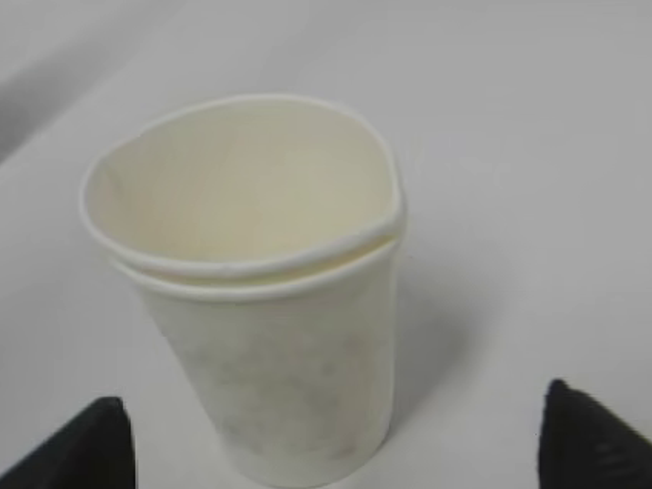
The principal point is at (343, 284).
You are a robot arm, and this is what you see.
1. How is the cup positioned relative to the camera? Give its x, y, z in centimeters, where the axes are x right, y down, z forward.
[-2.7, -2.0, 21.5]
